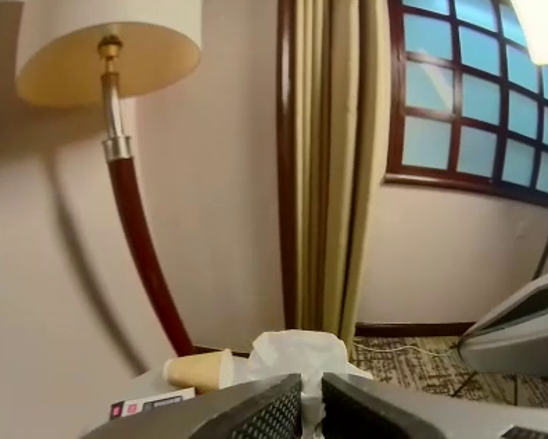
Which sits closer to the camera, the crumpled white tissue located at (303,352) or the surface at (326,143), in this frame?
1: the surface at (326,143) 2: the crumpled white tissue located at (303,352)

2

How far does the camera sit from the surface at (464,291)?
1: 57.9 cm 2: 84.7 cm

2

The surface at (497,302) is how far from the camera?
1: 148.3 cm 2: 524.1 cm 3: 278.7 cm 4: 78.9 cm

4

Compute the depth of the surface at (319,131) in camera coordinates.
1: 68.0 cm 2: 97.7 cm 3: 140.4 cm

1

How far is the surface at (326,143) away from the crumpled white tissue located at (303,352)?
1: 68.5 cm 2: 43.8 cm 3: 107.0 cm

1

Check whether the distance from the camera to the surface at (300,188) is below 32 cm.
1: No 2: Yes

1

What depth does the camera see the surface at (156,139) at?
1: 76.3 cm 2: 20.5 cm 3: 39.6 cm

1

